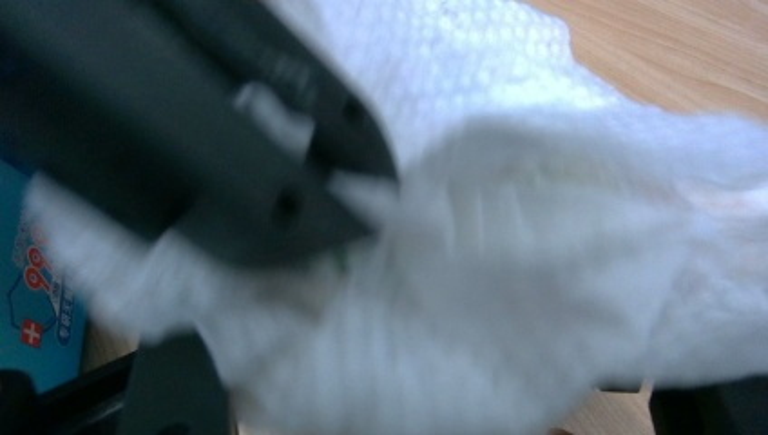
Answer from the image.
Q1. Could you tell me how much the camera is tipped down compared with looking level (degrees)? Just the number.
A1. 56

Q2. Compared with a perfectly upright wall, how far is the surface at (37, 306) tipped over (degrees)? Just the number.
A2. 3

